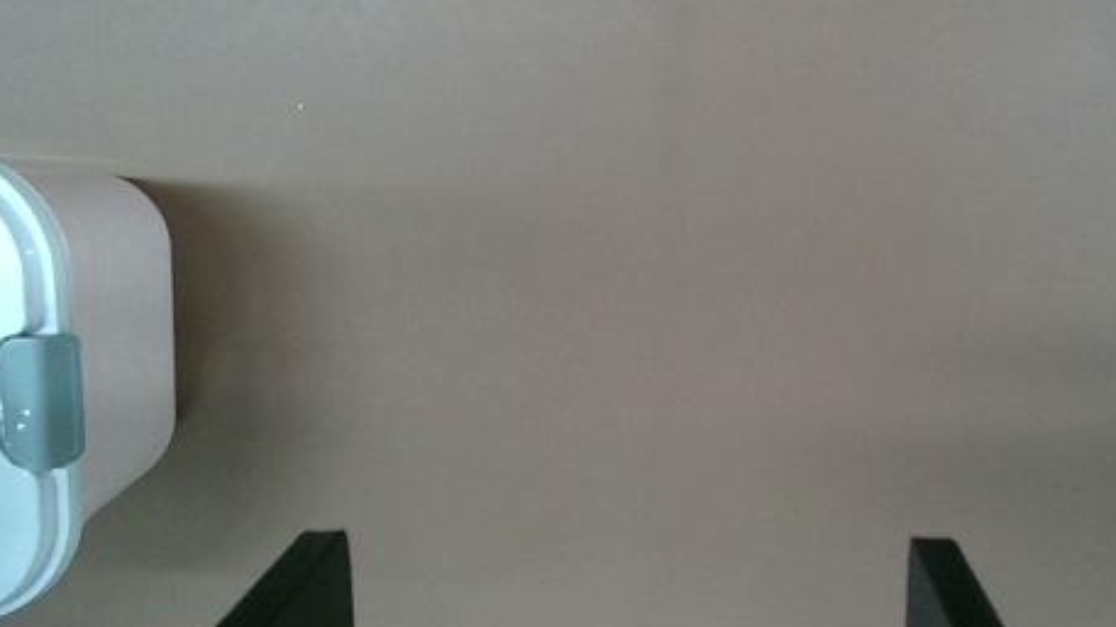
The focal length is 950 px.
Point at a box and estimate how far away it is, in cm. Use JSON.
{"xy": [42, 264], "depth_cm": 44.7}
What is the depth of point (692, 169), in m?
0.57
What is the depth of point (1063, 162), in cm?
57.0
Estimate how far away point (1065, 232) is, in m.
0.58
